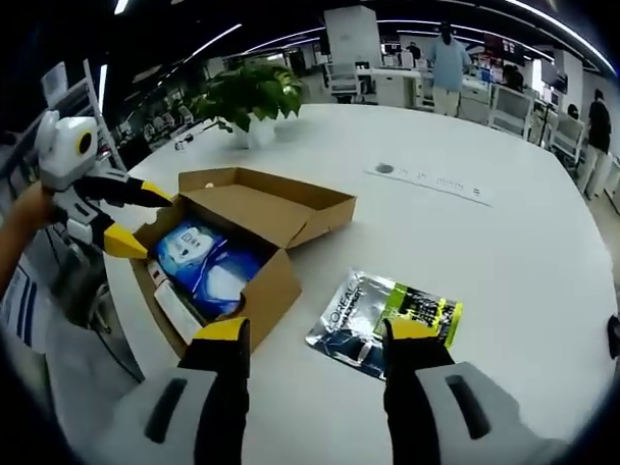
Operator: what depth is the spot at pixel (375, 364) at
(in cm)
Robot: Roughly 19.2 cm from the viewpoint.
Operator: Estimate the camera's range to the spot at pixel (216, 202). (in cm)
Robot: 33.4 cm or so.
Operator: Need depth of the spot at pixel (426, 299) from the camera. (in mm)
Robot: Looks like 231 mm.
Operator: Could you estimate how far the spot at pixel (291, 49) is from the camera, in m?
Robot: The spot at pixel (291, 49) sits about 4.375 m away.
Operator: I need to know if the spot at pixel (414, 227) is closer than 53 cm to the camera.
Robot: yep
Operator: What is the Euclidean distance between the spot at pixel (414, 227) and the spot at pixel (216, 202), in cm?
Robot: 32.6 cm
